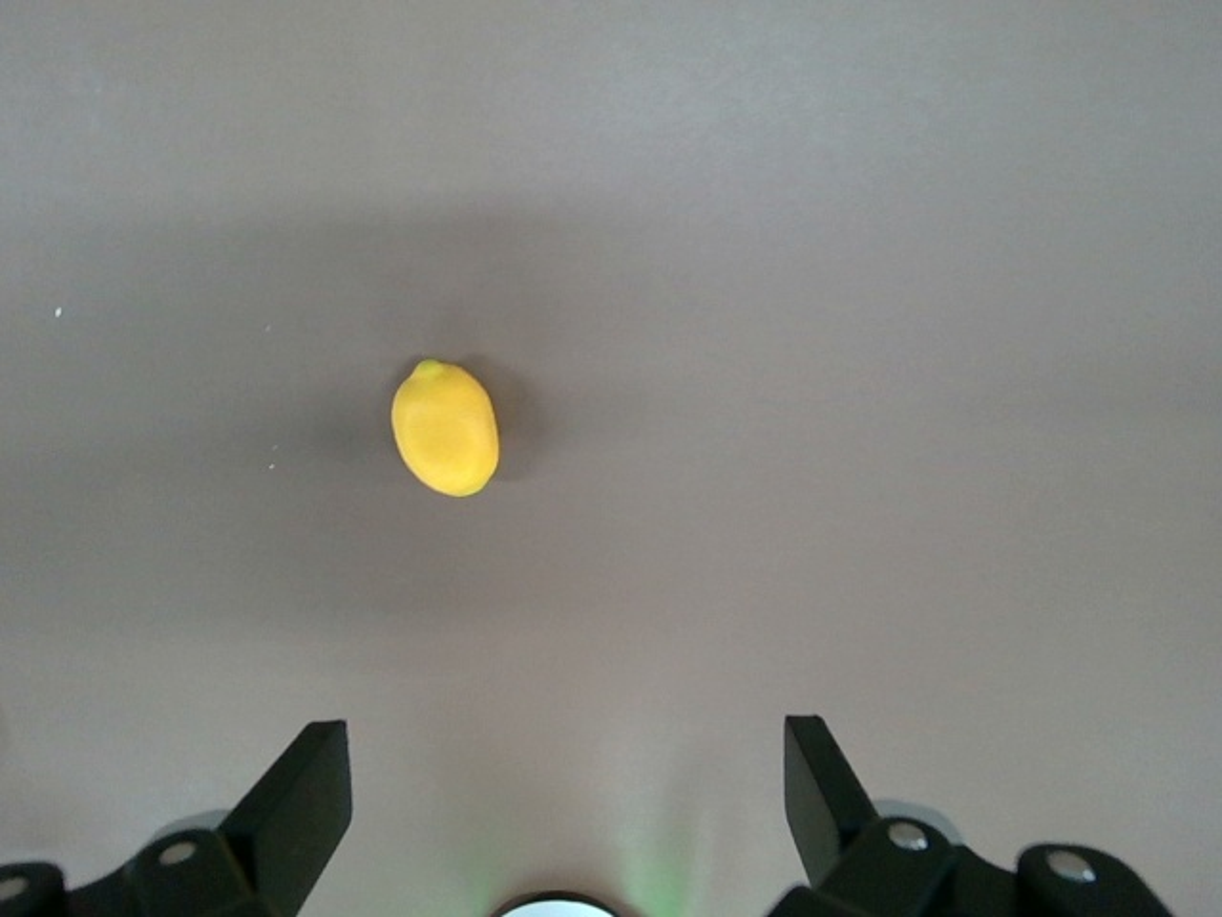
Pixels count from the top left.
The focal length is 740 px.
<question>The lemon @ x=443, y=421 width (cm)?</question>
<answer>Maybe 6.3 centimetres.</answer>
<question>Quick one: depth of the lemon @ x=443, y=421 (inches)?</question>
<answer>Close to 17.9 inches.</answer>
